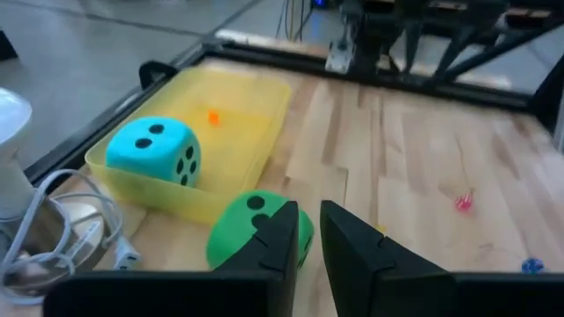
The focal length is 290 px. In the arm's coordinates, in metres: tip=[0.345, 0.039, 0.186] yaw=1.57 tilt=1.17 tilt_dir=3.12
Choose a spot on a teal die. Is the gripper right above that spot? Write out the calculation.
Teal die: at (154, 151)
Spot straight below the gripper: below the image
Error right in the image ≈ -0.142 m
Error up in the image ≈ 0.160 m
Image right, in the arm's axes = (cos(yaw), sin(yaw)) = (cos(1.57), sin(1.57)) = (0.001, 1.000)
Image up, in the arm's axes = (-sin(yaw), cos(yaw)) = (-1.000, 0.001)
Move = error right × image right + error up × image up = -0.142 × (0.001, 1.000) + 0.160 × (-1.000, 0.001) = (-0.160, -0.142) m
Target = tip + move = (0.345, 0.039) + (-0.160, -0.142) = (0.185, -0.103) m
Distance to move = √((-0.160)² + (-0.142)²) = 0.214 m
Lined up (within 0.02 m)? 0.214 ≥ 0.02, so no
